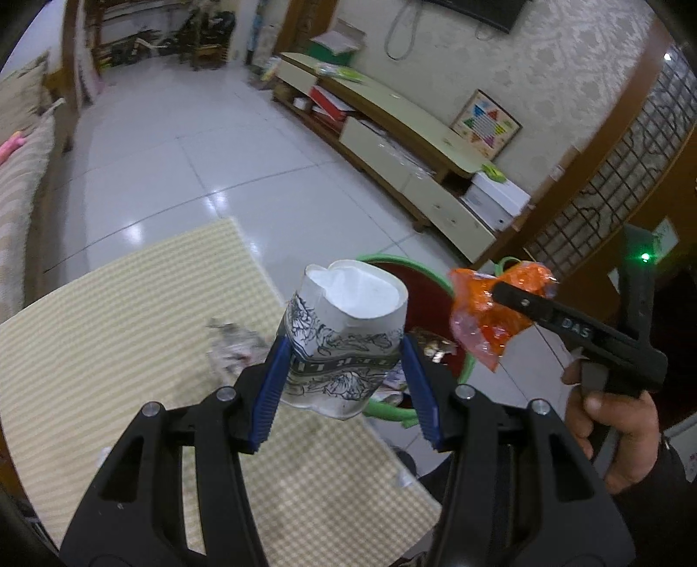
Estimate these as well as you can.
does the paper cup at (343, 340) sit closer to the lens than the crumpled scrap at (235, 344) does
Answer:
yes
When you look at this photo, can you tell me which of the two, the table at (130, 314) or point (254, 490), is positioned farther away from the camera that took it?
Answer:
the table at (130, 314)
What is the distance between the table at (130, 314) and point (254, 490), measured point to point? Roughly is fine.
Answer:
10 inches
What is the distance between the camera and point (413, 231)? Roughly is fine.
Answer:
48 inches
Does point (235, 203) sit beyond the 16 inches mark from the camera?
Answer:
yes
